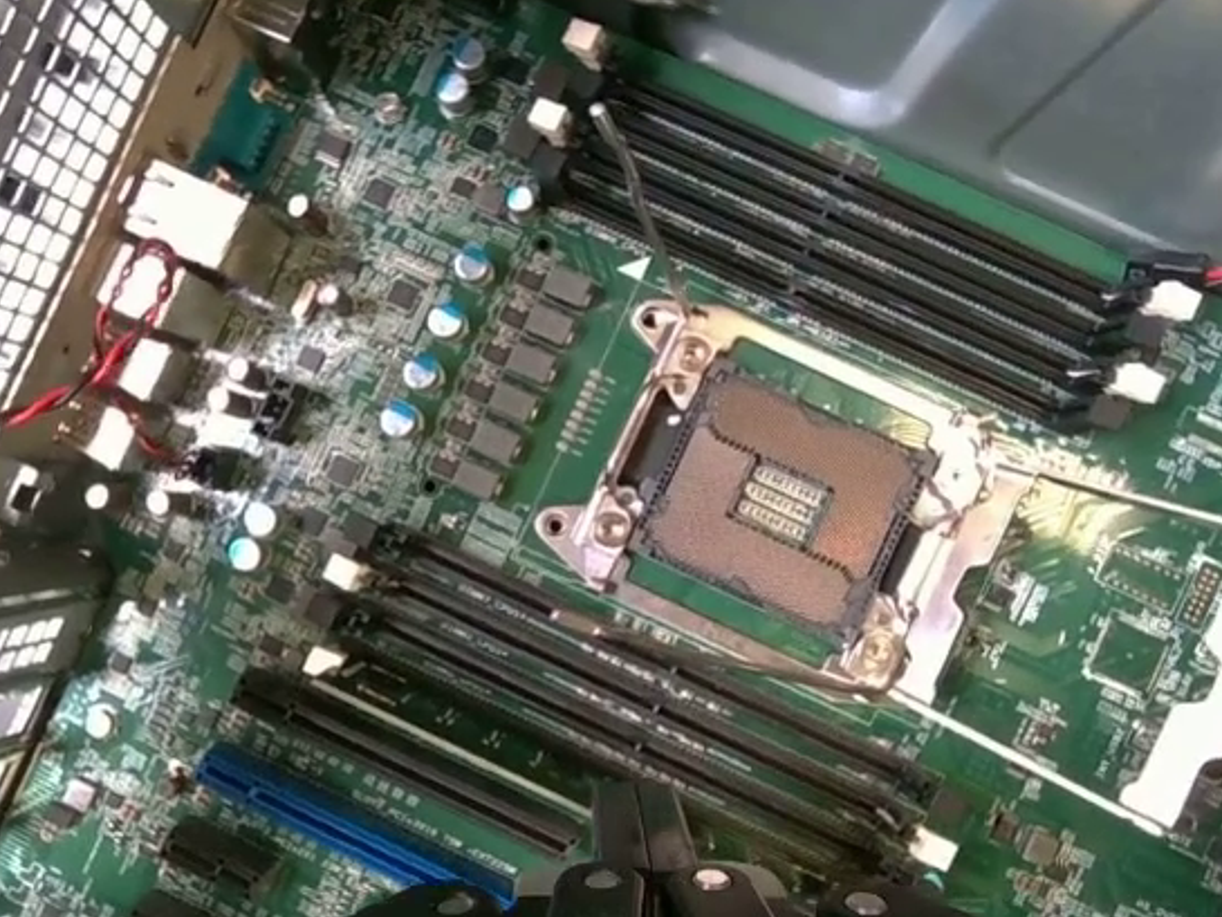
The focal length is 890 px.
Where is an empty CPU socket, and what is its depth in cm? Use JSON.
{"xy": [774, 485], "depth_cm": 21.6}
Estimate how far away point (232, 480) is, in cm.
22.1
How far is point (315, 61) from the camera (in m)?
0.21
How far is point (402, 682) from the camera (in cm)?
21.0
